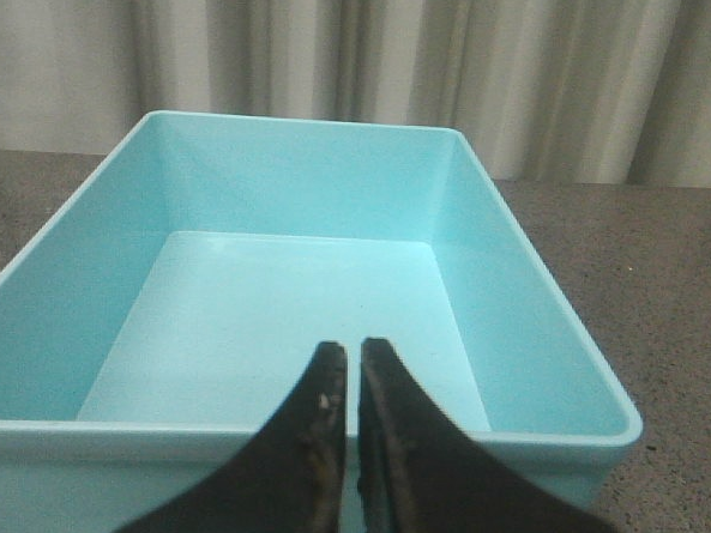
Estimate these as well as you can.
[INFO] the spot at pixel column 456, row 144 range from camera (centimeters): 45.2
[INFO] the spot at pixel column 438, row 289 → the spot at pixel column 541, row 68 length (centimeters): 30.9
[INFO] the spot at pixel column 541, row 68 z-depth (centimeters): 61.6
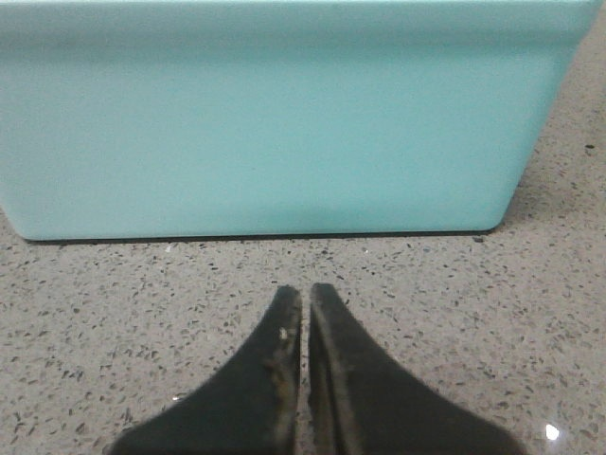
[INFO] the spot at pixel column 76, row 161 range from camera (centimeters): 18.3
[INFO] the spot at pixel column 76, row 161 → the spot at pixel column 468, row 415 length (centimeters): 17.1
[INFO] the spot at pixel column 468, row 415 z-depth (centimeters): 6.0
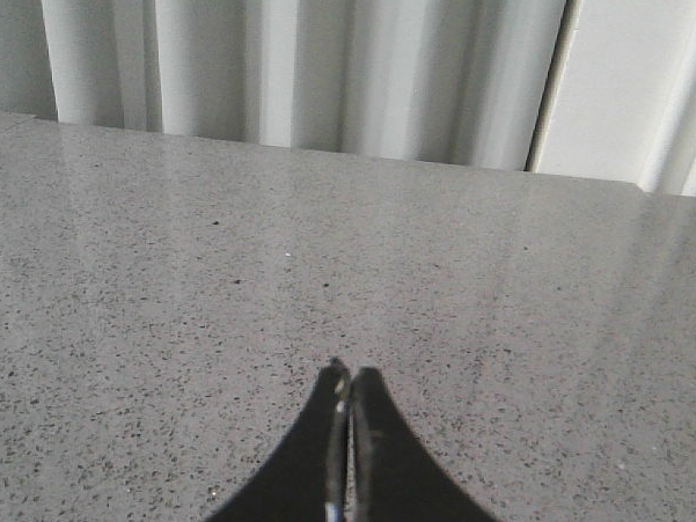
[INFO] the spot at pixel column 354, row 286 range from camera (centimeters): 38.9
[INFO] the spot at pixel column 489, row 417 → the spot at pixel column 365, row 388 length (centimeters): 20.9
[INFO] the spot at pixel column 256, row 314 z-depth (centimeters): 35.1
